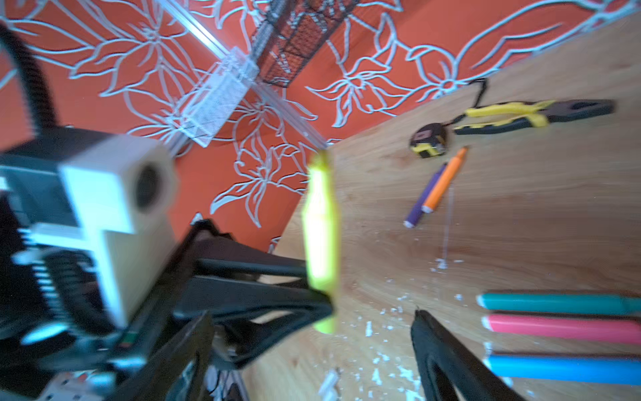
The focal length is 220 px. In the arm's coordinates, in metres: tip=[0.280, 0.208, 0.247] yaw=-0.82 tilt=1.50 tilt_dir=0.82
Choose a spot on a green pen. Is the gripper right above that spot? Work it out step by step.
Green pen: at (555, 303)
Spot straight below the gripper: below the image
Offset right in the image ≈ 0.078 m
Offset up in the image ≈ 0.064 m
Image right, in the arm's axes = (cos(yaw), sin(yaw)) = (cos(-0.82), sin(-0.82)) = (0.682, -0.731)
Image up, in the arm's axes = (-sin(yaw), cos(yaw)) = (0.731, 0.682)
Move = offset right × image right + offset up × image up = 0.078 × (0.682, -0.731) + 0.064 × (0.731, 0.682) = (0.100, -0.013) m
New position = tip + move = (0.280, 0.208) + (0.100, -0.013) = (0.380, 0.195) m
Length of the move = √(0.100² + (-0.013)²) = 0.101 m
Lined up (within 0.02 m)? 0.101 ≥ 0.02, so no
